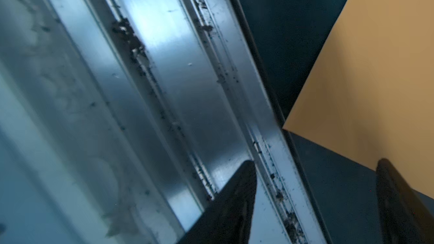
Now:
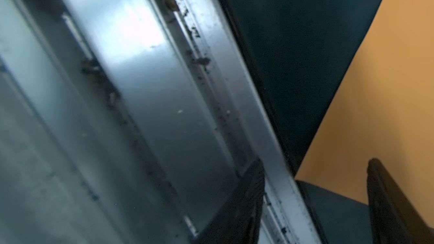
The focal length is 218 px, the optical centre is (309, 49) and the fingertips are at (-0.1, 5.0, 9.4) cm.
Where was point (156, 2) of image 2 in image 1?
out of view
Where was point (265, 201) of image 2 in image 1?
[257, 150]
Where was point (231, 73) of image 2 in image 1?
[231, 37]
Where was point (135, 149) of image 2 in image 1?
[152, 96]
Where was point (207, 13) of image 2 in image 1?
out of view
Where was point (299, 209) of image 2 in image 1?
[285, 154]
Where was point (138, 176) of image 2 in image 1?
[155, 117]
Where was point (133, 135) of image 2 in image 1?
[150, 85]
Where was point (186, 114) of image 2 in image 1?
[194, 67]
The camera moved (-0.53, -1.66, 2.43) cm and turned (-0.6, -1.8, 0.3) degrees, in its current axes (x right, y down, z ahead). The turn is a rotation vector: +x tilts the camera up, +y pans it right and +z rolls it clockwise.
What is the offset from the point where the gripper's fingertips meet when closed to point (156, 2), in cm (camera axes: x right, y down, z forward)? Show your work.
Match in image 1: out of view, so can't triangulate
Depth by eye ≈ 7.8 cm
Right of the camera = (x - centre x) * depth / focal length = (156 - 309) * 7.8 / 218 = -5.5 cm
Down from the camera = (y - centre y) * depth / focal length = (2 - 49) * 7.8 / 218 = -1.7 cm
From the fingertips = (right, down, depth) - fingertips = (-5.5, -1.7, 7.8) - (-0.1, 5.0, 9.4) = (-5.4, -6.7, -1.6) cm
If I closed now, would that point be between the fingertips? no
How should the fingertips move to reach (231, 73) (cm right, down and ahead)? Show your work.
Match in image 1: (231, 37)
Lens distortion: small
With the camera's turn undone = (231, 37) rotated by (0.6, 1.8, -0.3) degrees = (239, 35)
Parallax in y = 35 - 73 = -38 px
Pixels from centre = 35 - 49 = -14 px
Depth = (focal length * move down - pixels from centre * move ahead) / parallax = (218 * (-1.66) - (-14) * 2.43) / (-38) = (-361.88 - (-34.02)) / (-38) = -327.86 / (-38) = 8.6 cm
Right of the camera = (x - centre x) * depth / focal length = (231 - 309) * 8.6 / 218 = -3.1 cm
Down from the camera = (y - centre y) * depth / focal length = (73 - 49) * 8.6 / 218 = 0.9 cm
From the fingertips = (right, down, depth) - fingertips = (-3.1, 0.9, 8.6) - (-0.1, 5.0, 9.4) = (-3.0, -4.1, -0.8) cm
If I closed now, would that point be between the fingertips? no
